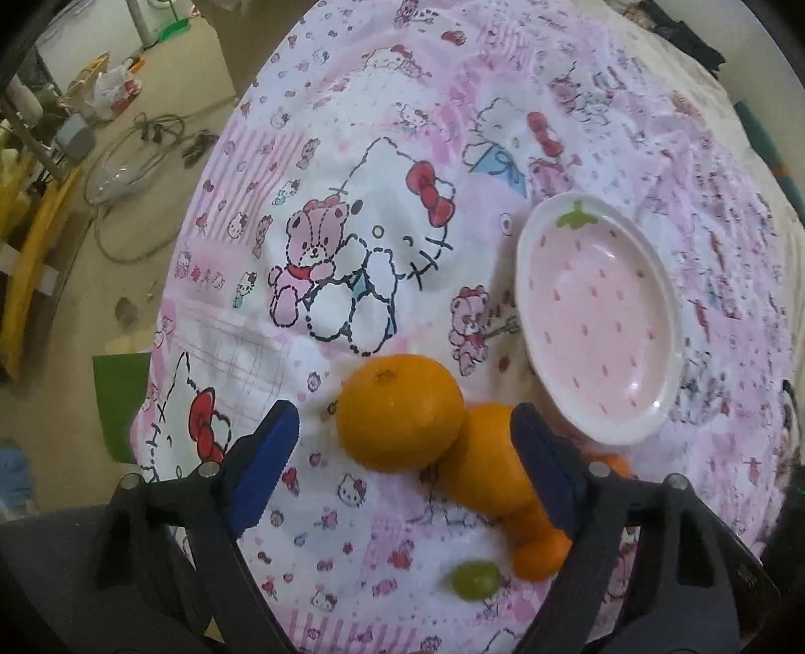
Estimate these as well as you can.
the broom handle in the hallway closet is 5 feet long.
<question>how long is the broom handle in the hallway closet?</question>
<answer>it's 5 feet long.</answer>
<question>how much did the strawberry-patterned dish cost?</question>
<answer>i can't tell its price from a photo.</answer>
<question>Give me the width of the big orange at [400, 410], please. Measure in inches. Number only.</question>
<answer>2.4</answer>
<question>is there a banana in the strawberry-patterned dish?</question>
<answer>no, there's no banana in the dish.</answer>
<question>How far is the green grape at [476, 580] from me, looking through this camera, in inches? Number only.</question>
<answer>5.3</answer>
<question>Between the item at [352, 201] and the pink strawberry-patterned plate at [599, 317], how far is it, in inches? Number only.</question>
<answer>8.0</answer>
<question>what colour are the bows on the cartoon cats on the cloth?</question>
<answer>red</answer>
